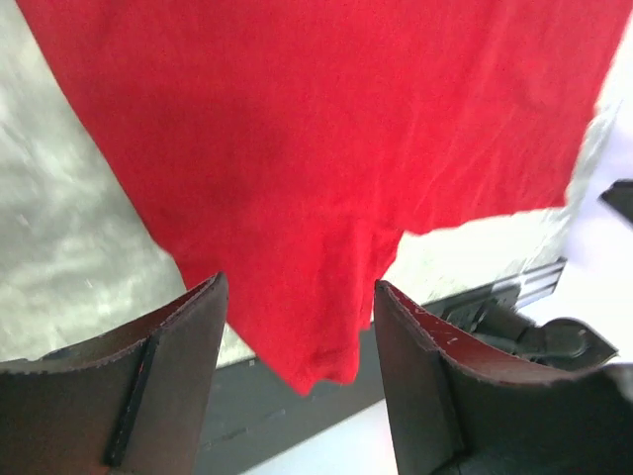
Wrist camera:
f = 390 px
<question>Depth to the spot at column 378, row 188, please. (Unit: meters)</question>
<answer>0.296 m, roughly.</answer>
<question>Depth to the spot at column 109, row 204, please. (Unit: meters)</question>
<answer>0.190 m, roughly.</answer>
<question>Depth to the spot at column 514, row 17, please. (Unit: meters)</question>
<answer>0.331 m, roughly.</answer>
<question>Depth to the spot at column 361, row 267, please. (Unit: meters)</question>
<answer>0.310 m, roughly.</answer>
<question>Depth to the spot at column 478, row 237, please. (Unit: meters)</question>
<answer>0.449 m, roughly.</answer>
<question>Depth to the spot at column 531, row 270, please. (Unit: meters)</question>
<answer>0.610 m, roughly.</answer>
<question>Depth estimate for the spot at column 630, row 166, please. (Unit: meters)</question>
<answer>About 0.596 m.</answer>
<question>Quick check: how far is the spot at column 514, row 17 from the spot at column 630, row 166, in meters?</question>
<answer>About 0.421 m.</answer>
